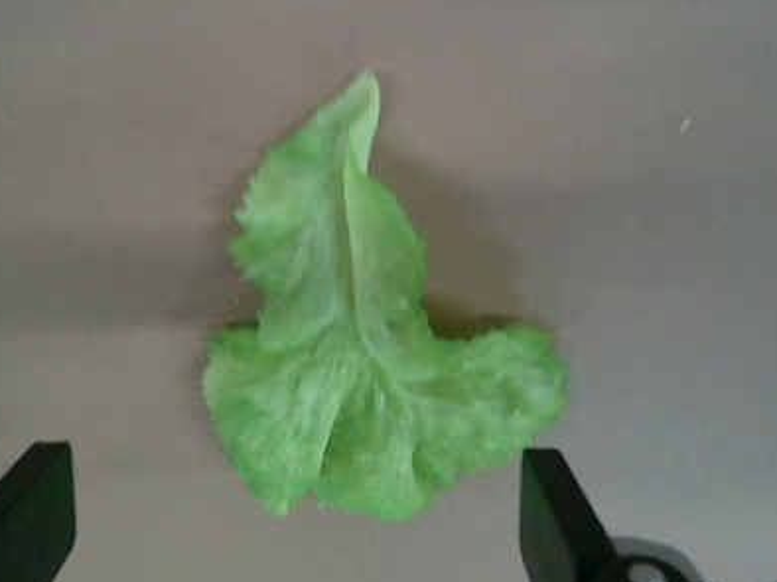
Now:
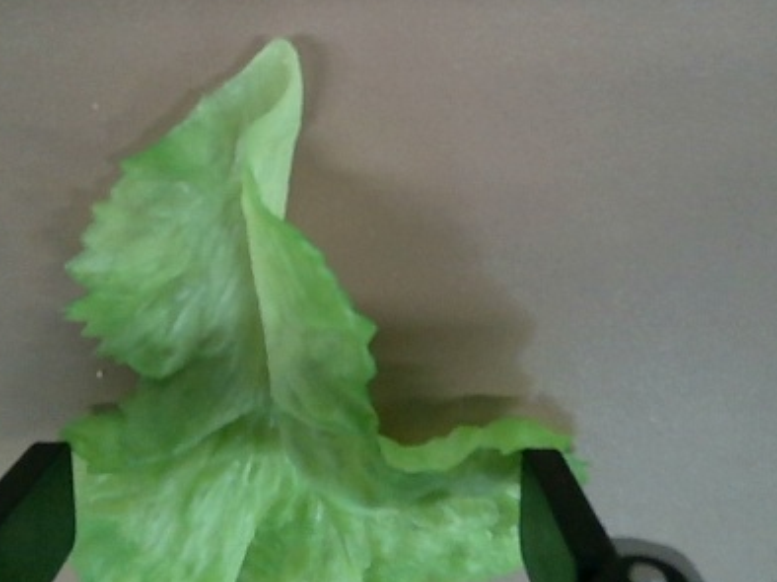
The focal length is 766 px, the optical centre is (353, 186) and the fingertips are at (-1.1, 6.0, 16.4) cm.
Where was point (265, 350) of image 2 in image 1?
[352, 272]
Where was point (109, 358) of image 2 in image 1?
[250, 279]
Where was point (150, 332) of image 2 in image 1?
[279, 261]
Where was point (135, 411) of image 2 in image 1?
[265, 317]
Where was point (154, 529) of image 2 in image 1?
[275, 401]
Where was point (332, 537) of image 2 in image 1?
[390, 418]
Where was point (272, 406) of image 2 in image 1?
[355, 313]
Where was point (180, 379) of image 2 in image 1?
[296, 294]
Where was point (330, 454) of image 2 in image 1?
[394, 345]
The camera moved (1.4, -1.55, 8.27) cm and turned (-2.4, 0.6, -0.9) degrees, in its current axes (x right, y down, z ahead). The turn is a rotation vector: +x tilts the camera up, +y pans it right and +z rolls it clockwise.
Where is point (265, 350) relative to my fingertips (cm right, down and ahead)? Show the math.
Same point in image 1: (352, 272)
Lens distortion: small
Corrected for the turn = (352, 272) rotated by (2.4, -0.6, 0.9) degrees = (343, 240)
Shift in y = 240 − 350 = -110 px
Pixels from centre = 240 − 186 = 54 px
Depth = (focal length × move down − pixels from centre × move ahead) ÷ shift = (766 × (-1.55) − 54 × 8.27) ÷ (-110) = (-1187.3 − 446.58) ÷ (-110) = -1633.88 ÷ (-110) = 14.9 cm
Right of the camera = (x − centre x) × depth ÷ focal length = (265 − 353) × 14.9 ÷ 766 = -1.7 cm
Down from the camera = (y − centre y) × depth ÷ focal length = (350 − 186) × 14.9 ÷ 766 = 3.2 cm
From the fingertips = (right, down, depth) − fingertips = (-1.7, 3.2, 14.9) − (-1.1, 6.0, 16.4) = (-0.6, -2.8, -1.5) cm
Would the fingertips close on that exact spot? no
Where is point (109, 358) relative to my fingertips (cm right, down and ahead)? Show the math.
Same point in image 1: (250, 279)
Lens distortion: small
Corrected for the turn = (250, 279) rotated by (2.4, -0.6, 0.9) degrees = (241, 245)
Shift in x = 241 − 109 = 132 px
Pixels from centre = 241 − 353 = -112 px
Depth = (focal length × move right − pixels from centre × move ahead) ÷ shift = (766 × 1.4 − (-112) × 8.27) ÷ 132 = (1072.4 − (-926.24)) ÷ 132 = 1998.64 ÷ 132 = 15.1 cm
Right of the camera = (x − centre x) × depth ÷ focal length = (109 − 353) × 15.1 ÷ 766 = -4.8 cm
Down from the camera = (y − centre y) × depth ÷ focal length = (358 − 186) × 15.1 ÷ 766 = 3.4 cm
From the fingertips = (right, down, depth) − fingertips = (-4.8, 3.4, 15.1) − (-1.1, 6.0, 16.4) = (-3.7, -2.6, -1.3) cm
Would the fingertips close on that exact spot? no
